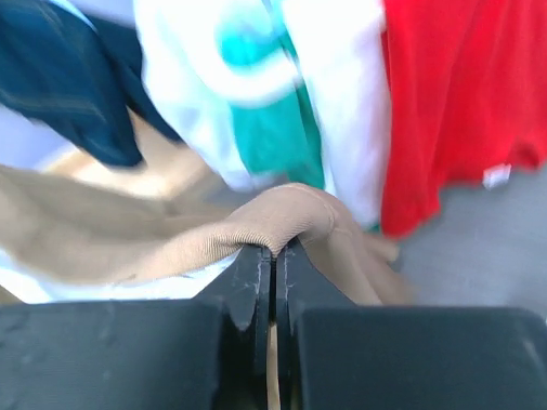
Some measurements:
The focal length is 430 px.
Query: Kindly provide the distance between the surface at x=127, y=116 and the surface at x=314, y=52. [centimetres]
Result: 27.6
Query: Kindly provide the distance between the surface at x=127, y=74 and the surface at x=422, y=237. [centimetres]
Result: 40.7
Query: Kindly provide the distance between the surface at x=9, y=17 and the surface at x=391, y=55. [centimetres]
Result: 38.6
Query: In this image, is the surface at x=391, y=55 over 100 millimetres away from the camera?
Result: Yep
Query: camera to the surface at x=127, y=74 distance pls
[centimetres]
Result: 42.7
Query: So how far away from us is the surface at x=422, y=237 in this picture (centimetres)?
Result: 55.3
